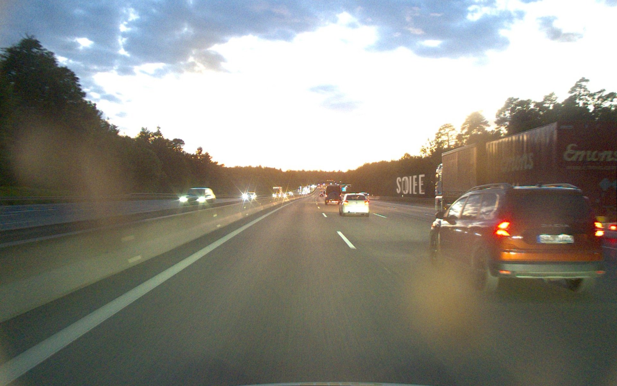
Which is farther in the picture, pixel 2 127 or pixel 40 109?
pixel 40 109

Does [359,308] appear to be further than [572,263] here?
Yes

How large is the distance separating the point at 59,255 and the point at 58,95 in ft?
248

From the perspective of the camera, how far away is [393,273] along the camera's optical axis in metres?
10.1

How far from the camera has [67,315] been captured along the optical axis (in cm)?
642

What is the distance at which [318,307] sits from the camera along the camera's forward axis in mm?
6978

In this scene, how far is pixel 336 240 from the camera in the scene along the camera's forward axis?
17.2m

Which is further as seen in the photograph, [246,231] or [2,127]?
[2,127]

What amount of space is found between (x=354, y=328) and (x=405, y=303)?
1.56m

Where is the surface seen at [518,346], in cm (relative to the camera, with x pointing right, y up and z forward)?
(217, -157, 549)

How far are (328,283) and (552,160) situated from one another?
43.4ft

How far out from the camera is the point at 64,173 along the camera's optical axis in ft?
245

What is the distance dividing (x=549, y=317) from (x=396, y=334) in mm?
2179

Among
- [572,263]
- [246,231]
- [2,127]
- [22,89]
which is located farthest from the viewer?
[22,89]

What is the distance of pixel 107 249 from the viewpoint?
9409 millimetres

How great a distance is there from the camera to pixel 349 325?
621 cm

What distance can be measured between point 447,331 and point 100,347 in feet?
12.2

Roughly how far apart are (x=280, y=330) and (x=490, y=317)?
8.88 ft

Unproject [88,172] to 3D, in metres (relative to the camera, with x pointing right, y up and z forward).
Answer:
(-33.52, 2.44, 77.28)

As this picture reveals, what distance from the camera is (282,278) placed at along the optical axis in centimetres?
946

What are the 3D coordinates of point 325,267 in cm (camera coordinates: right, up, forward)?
(25, -156, 1095)

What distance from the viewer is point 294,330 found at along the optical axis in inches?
235

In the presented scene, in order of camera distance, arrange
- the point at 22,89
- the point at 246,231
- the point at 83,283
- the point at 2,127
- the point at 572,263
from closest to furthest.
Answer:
the point at 572,263 → the point at 83,283 → the point at 246,231 → the point at 2,127 → the point at 22,89
